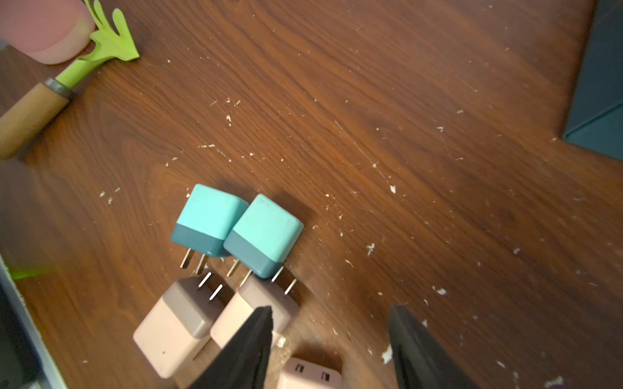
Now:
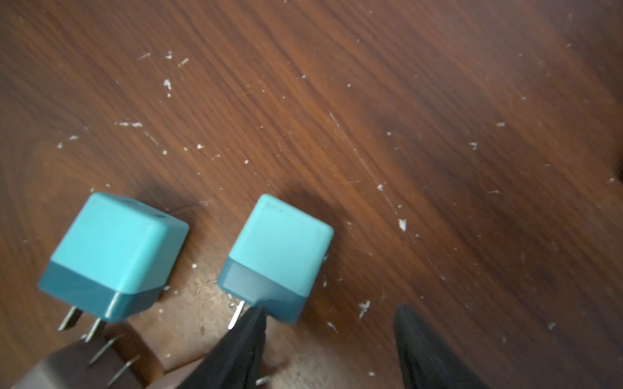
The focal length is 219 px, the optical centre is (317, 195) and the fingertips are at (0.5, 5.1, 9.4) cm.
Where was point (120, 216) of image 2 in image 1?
[212, 194]
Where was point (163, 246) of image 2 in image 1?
[237, 211]
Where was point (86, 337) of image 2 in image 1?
[195, 271]
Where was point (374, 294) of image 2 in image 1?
[377, 238]
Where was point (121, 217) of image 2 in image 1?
[213, 195]
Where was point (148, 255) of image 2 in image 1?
[230, 216]
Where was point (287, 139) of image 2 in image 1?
[307, 142]
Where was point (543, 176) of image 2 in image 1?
[497, 143]
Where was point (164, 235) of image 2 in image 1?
[238, 204]
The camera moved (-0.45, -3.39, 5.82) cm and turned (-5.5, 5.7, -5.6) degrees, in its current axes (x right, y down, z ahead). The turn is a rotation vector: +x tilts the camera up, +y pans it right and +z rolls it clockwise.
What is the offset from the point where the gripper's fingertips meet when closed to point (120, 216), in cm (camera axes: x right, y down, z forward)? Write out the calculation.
Same point in image 1: (212, 194)
Lens distortion: small
Without the rotation = (212, 194) rotated by (5.5, -5.7, 5.6) degrees = (185, 160)
Disparity in x = 185 - 120 = 65 px
Pixels from centre = 185 - 317 = -132 px
Depth = (focal length · move right - pixels from centre · move ahead) / disparity = (219 · (-0.45) - (-132) · 5.82) / 65 = (-98.55 - (-768.24)) / 65 = 669.69 / 65 = 10.3 cm
Right of the camera ≈ -9.4 cm
Down from the camera ≈ 0.9 cm
Offset = (right, down, depth) - fingertips = (-9.4, 0.9, 10.3) - (0.5, 5.1, 9.4) = (-9.9, -4.2, 0.9) cm
Would the fingertips close on that exact spot? no
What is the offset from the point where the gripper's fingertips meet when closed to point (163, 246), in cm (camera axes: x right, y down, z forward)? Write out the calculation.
Same point in image 1: (237, 211)
Lens distortion: small
Without the rotation = (237, 211) rotated by (5.5, -5.7, 5.6) degrees = (211, 181)
Disparity in y = 181 - 246 = -65 px
Pixels from centre = 181 - 195 = -14 px
Depth = (focal length · move down - pixels from centre · move ahead) / disparity = (219 · (-3.39) - (-14) · 5.82) / (-65) = (-742.41 - (-81.48)) / (-65) = -660.93 / (-65) = 10.2 cm
Right of the camera ≈ -7.2 cm
Down from the camera ≈ 2.2 cm
Offset = (right, down, depth) - fingertips = (-7.2, 2.2, 10.2) - (0.5, 5.1, 9.4) = (-7.7, -2.9, 0.8) cm
Would the fingertips close on that exact spot? no
